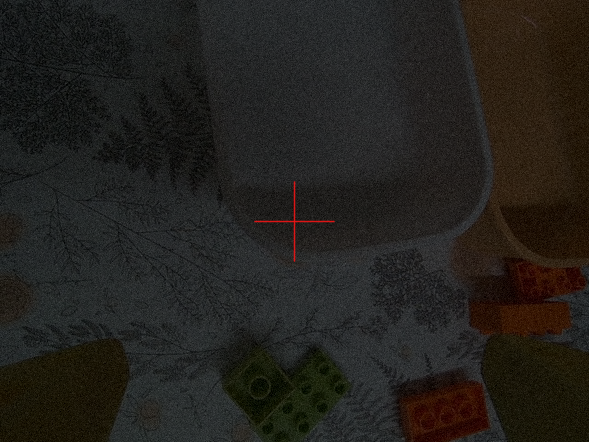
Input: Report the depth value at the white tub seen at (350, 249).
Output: 18.9 cm
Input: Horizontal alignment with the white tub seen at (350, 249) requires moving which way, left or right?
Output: right
